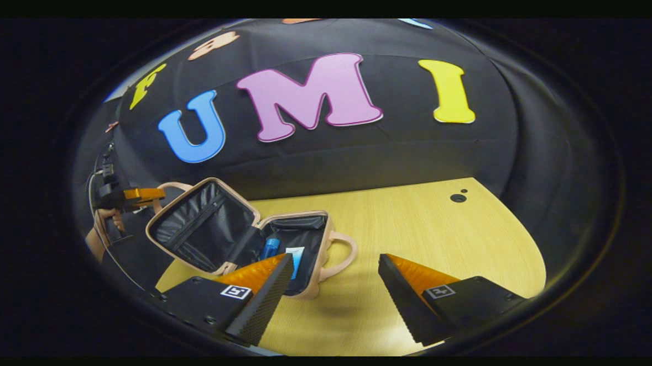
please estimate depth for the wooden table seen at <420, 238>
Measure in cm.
37.0 cm
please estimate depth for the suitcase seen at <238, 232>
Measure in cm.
44.6 cm
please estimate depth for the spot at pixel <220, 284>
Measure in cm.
7.1 cm
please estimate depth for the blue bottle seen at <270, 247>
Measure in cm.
42.6 cm
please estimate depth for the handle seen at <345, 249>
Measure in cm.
40.0 cm
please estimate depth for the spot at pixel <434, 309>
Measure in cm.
5.1 cm
